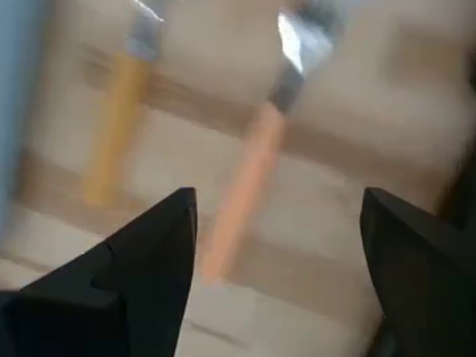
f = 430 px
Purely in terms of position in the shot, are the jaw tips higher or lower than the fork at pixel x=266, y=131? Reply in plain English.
In the shot, the jaw tips appear lower than the fork at pixel x=266, y=131.

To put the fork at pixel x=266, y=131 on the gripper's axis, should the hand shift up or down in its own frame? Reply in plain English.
For pointing at the fork at pixel x=266, y=131, the required vertical shift in the end effector's frame is down.

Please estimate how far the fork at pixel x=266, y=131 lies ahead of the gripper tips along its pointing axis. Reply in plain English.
In the gripper's forward direction, the gap from the tips to the fork at pixel x=266, y=131 measures 13.3 centimeters.

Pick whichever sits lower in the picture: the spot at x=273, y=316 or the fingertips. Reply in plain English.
The spot at x=273, y=316 is lower in the picture.

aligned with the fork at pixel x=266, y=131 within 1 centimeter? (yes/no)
No.

